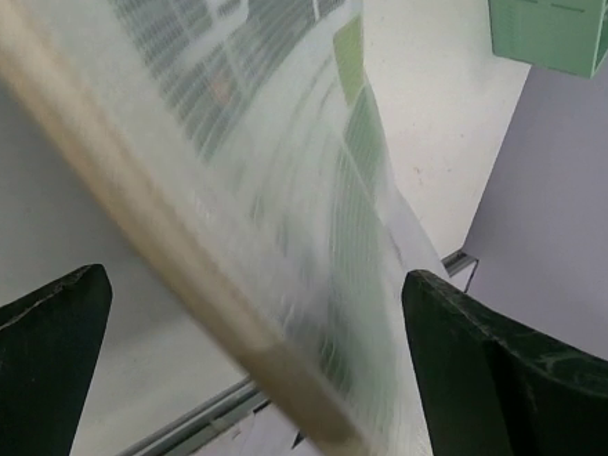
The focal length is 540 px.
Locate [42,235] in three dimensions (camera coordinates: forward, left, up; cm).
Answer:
(21.3, 10.6, -0.3)

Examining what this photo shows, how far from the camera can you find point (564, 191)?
714 millimetres

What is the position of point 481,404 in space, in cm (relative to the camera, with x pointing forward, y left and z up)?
(9.5, -3.0, -3.0)

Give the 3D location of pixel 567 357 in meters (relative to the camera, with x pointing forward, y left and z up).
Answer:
(0.088, -0.041, -0.020)

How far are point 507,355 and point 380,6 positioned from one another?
294mm

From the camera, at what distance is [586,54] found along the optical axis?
0.451m

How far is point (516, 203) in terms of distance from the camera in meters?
0.754

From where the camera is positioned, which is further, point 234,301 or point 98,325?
point 98,325

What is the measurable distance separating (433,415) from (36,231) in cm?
16.6

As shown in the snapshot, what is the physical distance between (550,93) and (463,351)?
68.3cm

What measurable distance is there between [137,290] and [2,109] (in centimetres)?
12.0

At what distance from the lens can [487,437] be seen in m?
0.092

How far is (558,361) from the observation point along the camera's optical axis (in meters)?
0.085

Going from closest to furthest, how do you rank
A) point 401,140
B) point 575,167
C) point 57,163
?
1. point 57,163
2. point 401,140
3. point 575,167

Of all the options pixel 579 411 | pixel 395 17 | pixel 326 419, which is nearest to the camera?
pixel 579 411

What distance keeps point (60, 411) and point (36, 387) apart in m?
0.014

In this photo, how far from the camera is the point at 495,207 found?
77.2 centimetres

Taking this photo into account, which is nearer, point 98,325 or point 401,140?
point 98,325

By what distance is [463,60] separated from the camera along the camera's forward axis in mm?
473

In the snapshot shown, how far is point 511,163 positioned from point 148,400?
1.947ft

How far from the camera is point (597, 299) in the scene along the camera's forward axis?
72.4 centimetres

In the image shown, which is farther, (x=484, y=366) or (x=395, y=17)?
(x=395, y=17)

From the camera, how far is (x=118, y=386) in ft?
0.958
